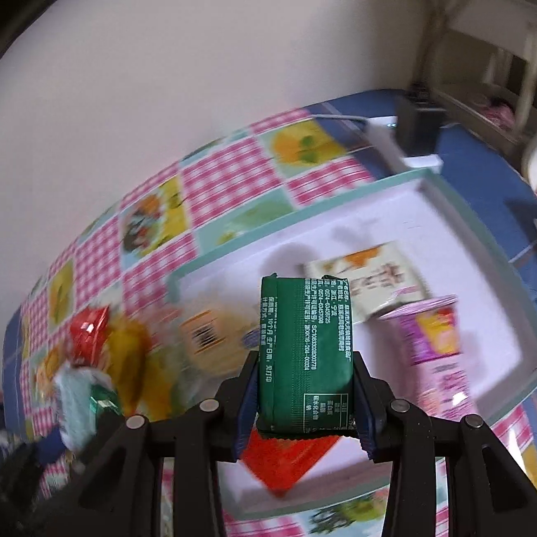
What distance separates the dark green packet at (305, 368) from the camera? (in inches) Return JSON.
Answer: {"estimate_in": 3.9}
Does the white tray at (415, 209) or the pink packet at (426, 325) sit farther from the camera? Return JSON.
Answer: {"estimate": "white tray"}
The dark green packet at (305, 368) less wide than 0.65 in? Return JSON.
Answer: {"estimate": false}
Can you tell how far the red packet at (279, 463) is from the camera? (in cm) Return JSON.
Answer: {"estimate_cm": 16.1}
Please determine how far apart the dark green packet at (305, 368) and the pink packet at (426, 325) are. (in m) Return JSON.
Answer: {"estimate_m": 0.101}
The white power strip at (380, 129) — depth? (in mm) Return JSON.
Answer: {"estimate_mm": 261}
